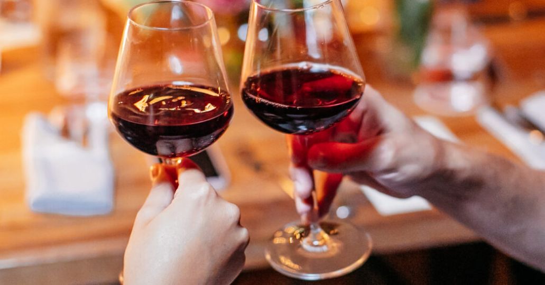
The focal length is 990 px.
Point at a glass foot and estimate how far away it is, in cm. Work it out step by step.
Location: (318, 256)
Edge pixels: (265, 254), (370, 247)
Apparent size = √((370 − 265)² + (254 − 247)²) = 105 px
True size ≈ 7.7 cm
Depth = focal length × true size ÷ apparent size = 990 × 7.7 ÷ 105 = 72.6 cm
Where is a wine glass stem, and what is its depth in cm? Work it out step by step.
Location: (313, 217)
Edge pixels: (306, 136), (317, 251)
Apparent size = √((317 − 306)² + (251 − 136)²) = 116 px
True size ≈ 8.5 cm
Depth = focal length × true size ÷ apparent size = 990 × 8.5 ÷ 116 = 72.5 cm
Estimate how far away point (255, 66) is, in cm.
65.4
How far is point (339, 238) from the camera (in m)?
0.74
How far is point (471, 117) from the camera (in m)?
0.97
